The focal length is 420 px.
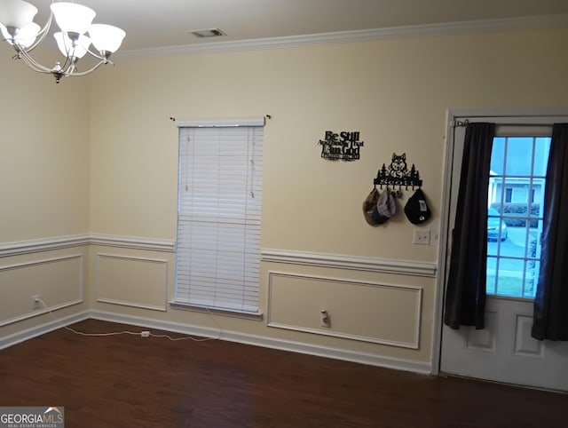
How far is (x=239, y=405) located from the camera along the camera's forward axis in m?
2.75

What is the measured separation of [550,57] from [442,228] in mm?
1415

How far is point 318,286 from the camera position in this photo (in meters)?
3.57

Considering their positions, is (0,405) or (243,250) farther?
(243,250)

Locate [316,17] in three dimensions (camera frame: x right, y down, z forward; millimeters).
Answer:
(237, -1439, 3043)

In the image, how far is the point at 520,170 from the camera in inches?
120

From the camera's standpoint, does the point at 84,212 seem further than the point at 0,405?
Yes

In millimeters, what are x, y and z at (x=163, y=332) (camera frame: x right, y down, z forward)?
(-1148, 1131, 3971)

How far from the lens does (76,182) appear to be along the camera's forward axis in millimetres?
4113

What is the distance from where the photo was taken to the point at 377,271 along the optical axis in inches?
134

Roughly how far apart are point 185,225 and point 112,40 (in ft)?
6.79

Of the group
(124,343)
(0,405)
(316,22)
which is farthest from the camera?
(124,343)

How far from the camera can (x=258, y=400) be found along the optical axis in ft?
9.25

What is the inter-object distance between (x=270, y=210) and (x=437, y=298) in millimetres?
1554

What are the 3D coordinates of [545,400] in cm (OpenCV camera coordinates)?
(184, 131, 293)

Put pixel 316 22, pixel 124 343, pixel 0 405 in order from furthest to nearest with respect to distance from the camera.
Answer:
pixel 124 343
pixel 316 22
pixel 0 405

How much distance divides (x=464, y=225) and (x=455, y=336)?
34.6 inches

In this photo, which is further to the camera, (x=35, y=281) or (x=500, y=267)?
(x=35, y=281)

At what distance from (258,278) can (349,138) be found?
4.78ft

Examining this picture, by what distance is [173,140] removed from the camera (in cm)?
392

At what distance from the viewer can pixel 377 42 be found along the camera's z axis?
10.8 feet

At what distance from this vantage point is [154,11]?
9.86ft

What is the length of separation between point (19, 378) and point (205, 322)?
150cm
